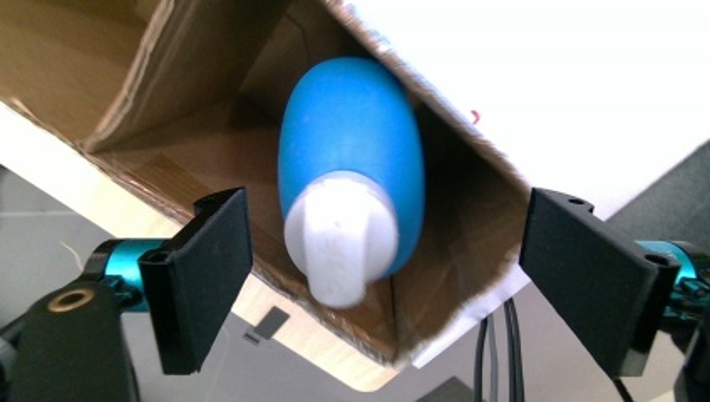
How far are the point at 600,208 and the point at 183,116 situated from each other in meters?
0.318

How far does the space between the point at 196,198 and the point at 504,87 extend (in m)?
0.228

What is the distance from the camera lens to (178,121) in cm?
18.9

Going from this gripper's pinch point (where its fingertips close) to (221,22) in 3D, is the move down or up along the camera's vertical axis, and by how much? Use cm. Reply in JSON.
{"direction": "up", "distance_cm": 8.9}

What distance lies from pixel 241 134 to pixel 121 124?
10.2 cm

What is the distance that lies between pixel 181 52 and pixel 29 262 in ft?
4.922

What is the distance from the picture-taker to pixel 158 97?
149 mm

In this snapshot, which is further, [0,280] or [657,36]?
[0,280]

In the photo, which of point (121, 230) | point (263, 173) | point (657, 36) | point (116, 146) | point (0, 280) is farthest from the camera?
point (0, 280)

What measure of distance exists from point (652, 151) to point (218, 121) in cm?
31.9

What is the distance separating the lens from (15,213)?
1.129 metres

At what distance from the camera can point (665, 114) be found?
0.881 feet

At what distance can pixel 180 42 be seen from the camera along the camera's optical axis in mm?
136

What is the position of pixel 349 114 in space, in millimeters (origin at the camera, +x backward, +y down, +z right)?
(-120, -29, -2)

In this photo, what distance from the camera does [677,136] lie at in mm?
274

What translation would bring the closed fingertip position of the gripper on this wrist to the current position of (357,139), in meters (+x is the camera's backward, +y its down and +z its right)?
(-0.003, -0.027, -0.009)

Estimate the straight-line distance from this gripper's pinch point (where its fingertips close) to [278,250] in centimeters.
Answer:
7.0

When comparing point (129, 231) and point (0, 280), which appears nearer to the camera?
point (129, 231)

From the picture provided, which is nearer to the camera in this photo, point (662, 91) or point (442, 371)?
point (662, 91)

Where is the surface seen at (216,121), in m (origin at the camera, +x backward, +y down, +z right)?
(-0.221, -0.049, -0.084)

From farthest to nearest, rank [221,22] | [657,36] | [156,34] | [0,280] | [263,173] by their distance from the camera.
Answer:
[0,280], [657,36], [263,173], [221,22], [156,34]

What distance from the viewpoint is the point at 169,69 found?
0.467 ft

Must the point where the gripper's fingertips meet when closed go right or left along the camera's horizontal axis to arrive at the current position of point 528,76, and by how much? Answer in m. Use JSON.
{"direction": "right", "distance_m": 0.117}

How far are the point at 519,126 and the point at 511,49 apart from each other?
0.057m

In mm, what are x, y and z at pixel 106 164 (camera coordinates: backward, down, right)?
(-132, -13, -91)

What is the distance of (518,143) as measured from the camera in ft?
0.932

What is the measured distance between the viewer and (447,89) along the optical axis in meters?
0.272
